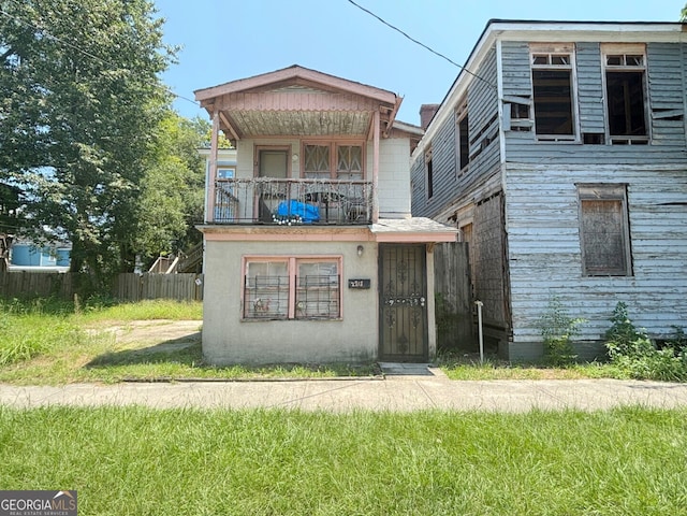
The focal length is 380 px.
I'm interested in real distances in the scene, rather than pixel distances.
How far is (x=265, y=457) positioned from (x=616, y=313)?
7922 mm

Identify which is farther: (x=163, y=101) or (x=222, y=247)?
(x=163, y=101)

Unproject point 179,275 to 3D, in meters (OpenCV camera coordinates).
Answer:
(-7.78, 0.84, 18.20)

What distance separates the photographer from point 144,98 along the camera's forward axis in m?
17.5

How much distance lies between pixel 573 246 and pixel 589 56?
172 inches

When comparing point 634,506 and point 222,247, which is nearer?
point 634,506

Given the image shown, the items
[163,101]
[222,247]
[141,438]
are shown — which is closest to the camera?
[141,438]

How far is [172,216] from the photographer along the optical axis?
63.1 feet

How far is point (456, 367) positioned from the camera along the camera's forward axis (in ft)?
24.3

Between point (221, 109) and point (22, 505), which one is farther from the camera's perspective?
point (221, 109)

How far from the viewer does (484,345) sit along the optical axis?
30.9 ft

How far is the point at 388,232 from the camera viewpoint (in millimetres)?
7332

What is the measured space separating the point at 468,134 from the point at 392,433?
31.3 ft

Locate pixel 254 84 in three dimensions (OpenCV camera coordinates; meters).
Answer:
(-1.81, -3.55, 7.84)

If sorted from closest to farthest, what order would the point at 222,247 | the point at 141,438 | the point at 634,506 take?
the point at 634,506, the point at 141,438, the point at 222,247

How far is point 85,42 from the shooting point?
1597 centimetres

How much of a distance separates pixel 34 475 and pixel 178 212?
59.7ft

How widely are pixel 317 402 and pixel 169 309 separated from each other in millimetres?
12386

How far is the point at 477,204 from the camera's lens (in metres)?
10.1

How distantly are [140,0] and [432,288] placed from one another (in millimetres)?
19817

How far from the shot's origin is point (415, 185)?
56.9 ft

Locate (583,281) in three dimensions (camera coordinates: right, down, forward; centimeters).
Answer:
(511, 49, 816)

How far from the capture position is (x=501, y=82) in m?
8.62
